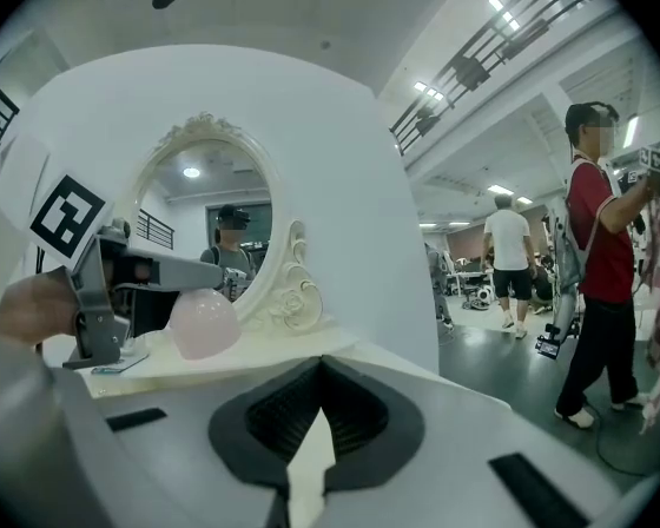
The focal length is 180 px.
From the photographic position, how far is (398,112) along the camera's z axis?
8.618 ft

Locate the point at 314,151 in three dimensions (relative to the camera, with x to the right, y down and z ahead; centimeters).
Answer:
(-5.3, -39.9, 57.0)

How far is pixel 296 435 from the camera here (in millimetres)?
73

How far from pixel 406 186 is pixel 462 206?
4.576m

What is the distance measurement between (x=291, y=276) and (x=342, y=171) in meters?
0.415

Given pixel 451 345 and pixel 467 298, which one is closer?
pixel 451 345

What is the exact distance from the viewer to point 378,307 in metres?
0.572

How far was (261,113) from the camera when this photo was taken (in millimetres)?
517

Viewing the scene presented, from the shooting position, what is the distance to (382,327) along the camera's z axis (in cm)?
56.6

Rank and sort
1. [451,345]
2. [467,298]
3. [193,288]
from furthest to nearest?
[467,298] → [451,345] → [193,288]

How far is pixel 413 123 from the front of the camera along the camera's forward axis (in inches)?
102.41

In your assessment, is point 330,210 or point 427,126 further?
point 427,126

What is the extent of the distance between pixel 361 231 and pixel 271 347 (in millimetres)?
443

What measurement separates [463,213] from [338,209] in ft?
16.642

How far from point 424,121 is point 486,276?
11.880 ft

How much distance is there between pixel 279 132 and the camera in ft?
1.746

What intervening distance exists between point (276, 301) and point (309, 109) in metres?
0.752

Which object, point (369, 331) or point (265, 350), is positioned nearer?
point (265, 350)

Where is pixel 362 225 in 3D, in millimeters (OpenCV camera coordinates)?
(110, -131, 595)

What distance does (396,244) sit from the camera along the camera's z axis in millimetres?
639

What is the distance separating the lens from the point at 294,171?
530 millimetres

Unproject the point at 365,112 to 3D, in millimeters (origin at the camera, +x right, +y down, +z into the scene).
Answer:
(182, -743, 719)

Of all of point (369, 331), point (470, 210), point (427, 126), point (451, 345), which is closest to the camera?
point (369, 331)
